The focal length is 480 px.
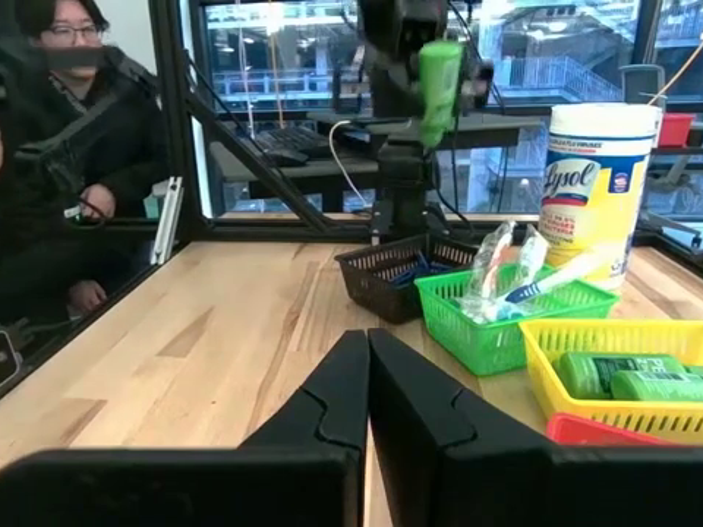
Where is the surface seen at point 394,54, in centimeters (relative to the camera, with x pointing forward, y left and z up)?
(53.3, -4.8, 23.3)

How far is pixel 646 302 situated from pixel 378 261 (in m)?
0.319

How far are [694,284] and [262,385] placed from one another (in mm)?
562

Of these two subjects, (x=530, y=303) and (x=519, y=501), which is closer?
(x=519, y=501)

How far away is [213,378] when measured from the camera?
0.426 m

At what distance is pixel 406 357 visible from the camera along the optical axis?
87mm

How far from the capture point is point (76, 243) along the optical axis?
2.912 feet

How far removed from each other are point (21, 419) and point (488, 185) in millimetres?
2945

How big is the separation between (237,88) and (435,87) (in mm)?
3307

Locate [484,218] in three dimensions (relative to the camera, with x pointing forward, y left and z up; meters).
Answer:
(0.883, -0.241, 0.082)

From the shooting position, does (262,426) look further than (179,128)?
No

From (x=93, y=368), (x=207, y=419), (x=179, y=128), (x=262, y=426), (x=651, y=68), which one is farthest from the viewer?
(x=651, y=68)

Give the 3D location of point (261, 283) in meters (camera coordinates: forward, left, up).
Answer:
(0.642, 0.123, -0.027)

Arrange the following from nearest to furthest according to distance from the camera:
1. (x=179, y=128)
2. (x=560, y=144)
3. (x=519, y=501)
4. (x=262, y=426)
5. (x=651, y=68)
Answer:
1. (x=519, y=501)
2. (x=262, y=426)
3. (x=560, y=144)
4. (x=179, y=128)
5. (x=651, y=68)

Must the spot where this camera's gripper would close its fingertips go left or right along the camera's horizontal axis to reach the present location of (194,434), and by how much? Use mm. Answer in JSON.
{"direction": "left", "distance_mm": 126}

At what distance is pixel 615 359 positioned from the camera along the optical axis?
1.163 ft

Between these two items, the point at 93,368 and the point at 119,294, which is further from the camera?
the point at 119,294

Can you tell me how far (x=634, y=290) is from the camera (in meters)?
0.606

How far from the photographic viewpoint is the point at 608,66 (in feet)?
11.148

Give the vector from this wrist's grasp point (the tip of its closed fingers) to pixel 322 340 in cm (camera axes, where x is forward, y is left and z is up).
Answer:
(38.2, 3.5, -6.1)

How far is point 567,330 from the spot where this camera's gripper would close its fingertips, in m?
0.335

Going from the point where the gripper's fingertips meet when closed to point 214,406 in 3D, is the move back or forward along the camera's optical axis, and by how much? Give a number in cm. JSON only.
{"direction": "forward", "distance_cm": 28.0}

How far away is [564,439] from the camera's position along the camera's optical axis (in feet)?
0.911

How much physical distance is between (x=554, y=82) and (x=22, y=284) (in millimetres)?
3542

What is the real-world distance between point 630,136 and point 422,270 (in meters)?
0.277

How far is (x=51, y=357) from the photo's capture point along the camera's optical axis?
0.457 m

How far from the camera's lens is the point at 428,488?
0.063 m
